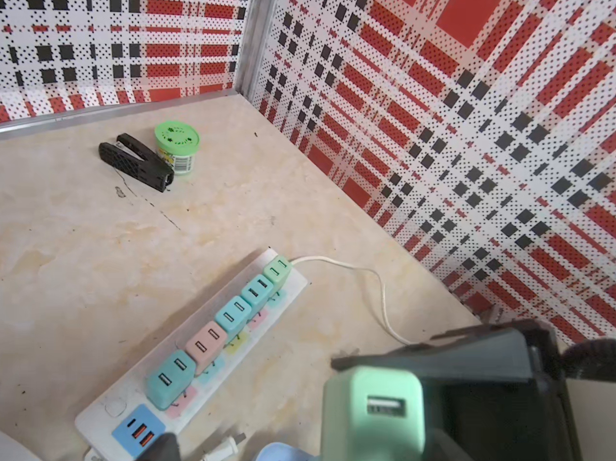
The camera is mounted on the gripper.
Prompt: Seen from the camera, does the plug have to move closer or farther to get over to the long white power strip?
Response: farther

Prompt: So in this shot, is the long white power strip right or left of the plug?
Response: left

